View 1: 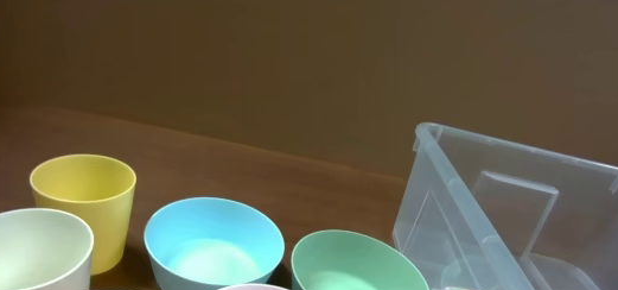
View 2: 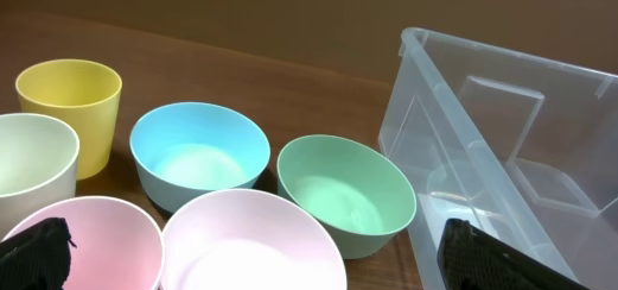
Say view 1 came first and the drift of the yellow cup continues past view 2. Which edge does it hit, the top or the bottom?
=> the top
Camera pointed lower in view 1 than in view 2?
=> no
